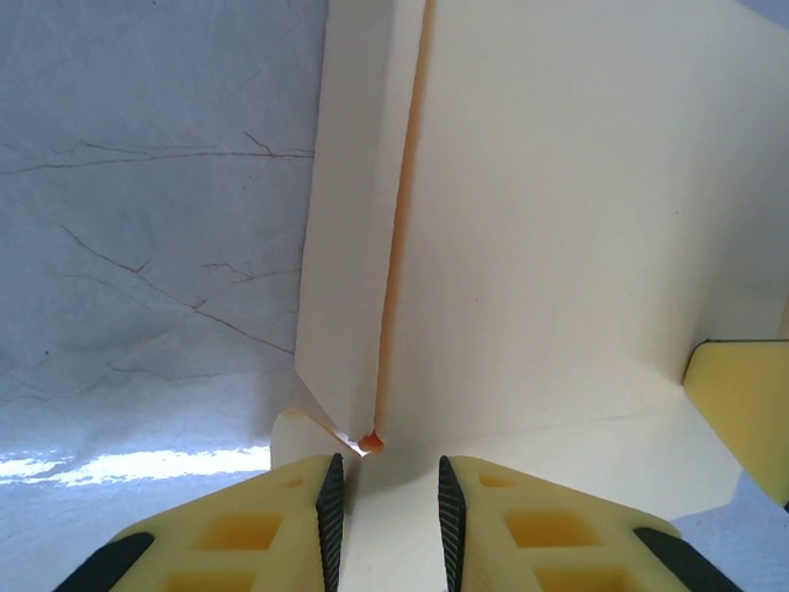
**The paper box at (555, 247) sideways from the fingers: how far? Answer in centimeters. No need to be exact. Leave out the unit. Use signs: + is right.**
4

**Depth estimate for the paper box at (555, 247), please. Answer in centimeters. No need to be exact. Leave out the unit.**
10

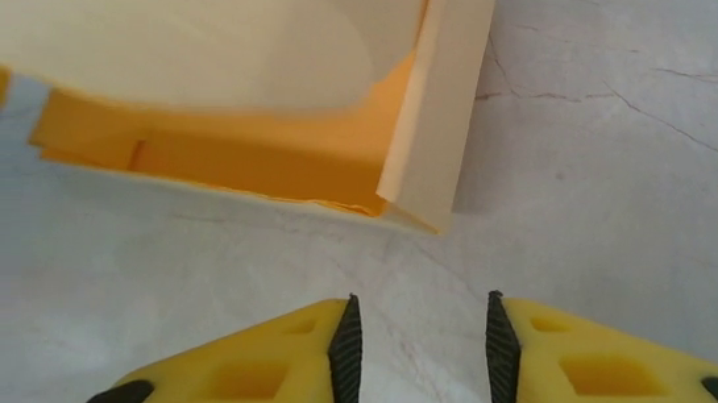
**The box at (264, 37) sideways from the fingers: how far? Answer in centimeters. No need to be exact. Leave out the unit. Use signs: + is right.**
-3

**Depth estimate for the box at (264, 37), please. Answer in centimeters. No need to be exact. Leave out the unit.**
10

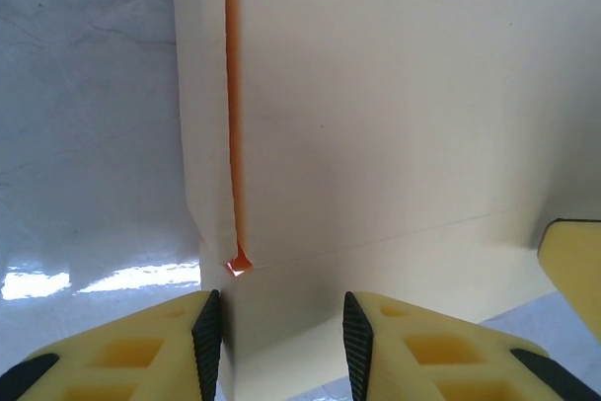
**Depth estimate for the box at (384, 106), please. Answer in centimeters. No need to be exact. Leave out the unit.**
9

